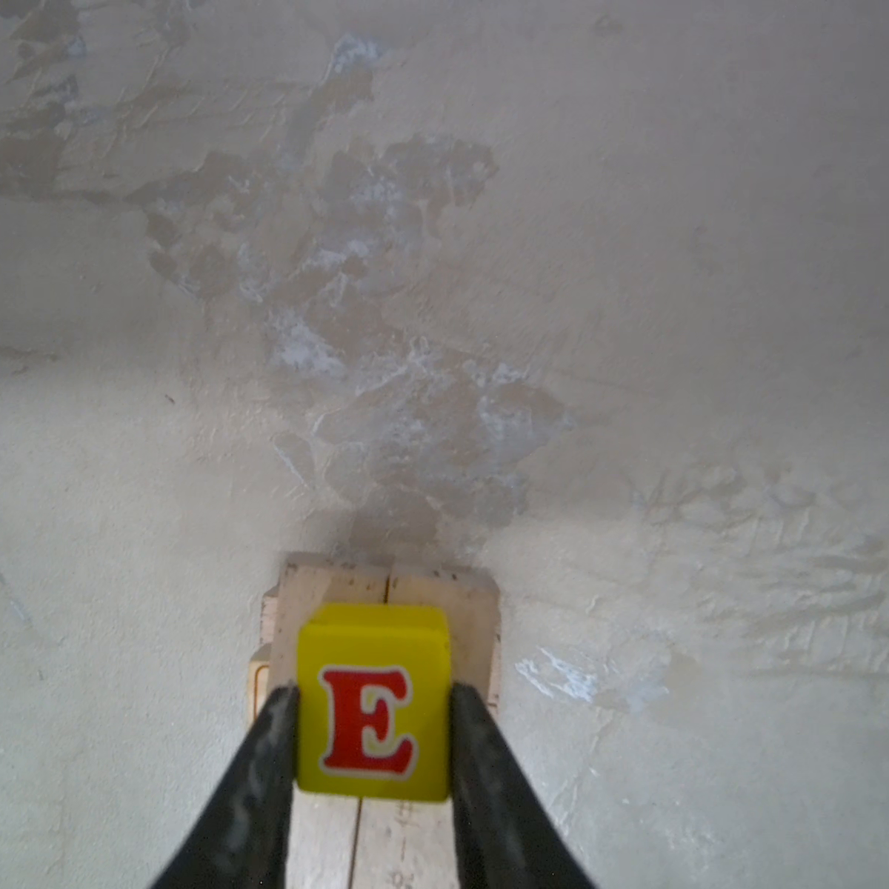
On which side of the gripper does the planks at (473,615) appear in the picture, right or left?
right
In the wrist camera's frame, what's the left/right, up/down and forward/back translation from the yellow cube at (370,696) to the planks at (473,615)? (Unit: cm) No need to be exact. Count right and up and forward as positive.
(+2, +1, +2)
